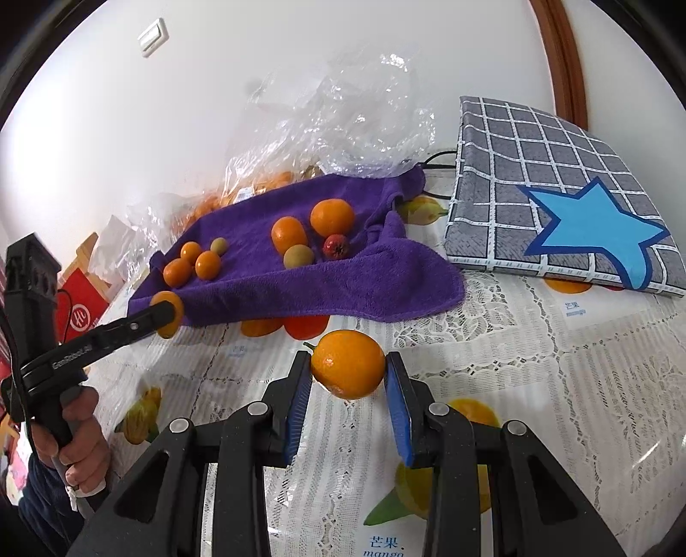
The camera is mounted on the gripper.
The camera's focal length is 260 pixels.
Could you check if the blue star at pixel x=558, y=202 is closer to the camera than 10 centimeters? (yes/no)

No.

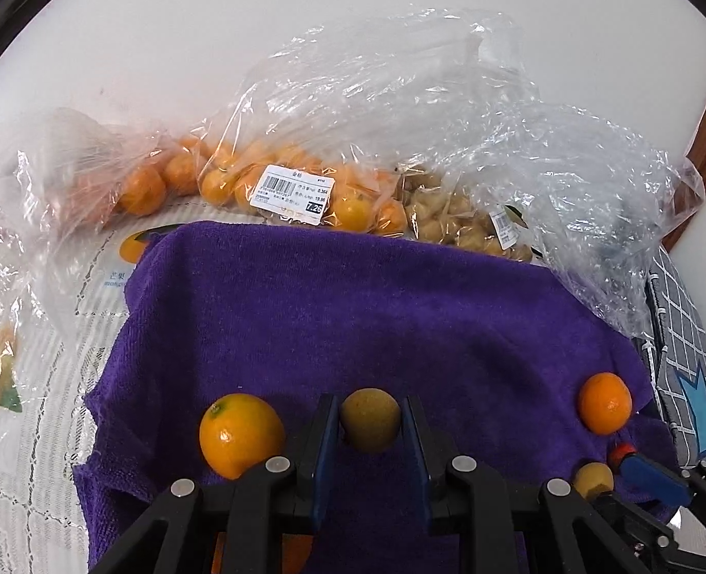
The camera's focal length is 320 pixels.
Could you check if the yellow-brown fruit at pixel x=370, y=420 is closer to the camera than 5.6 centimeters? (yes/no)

No.

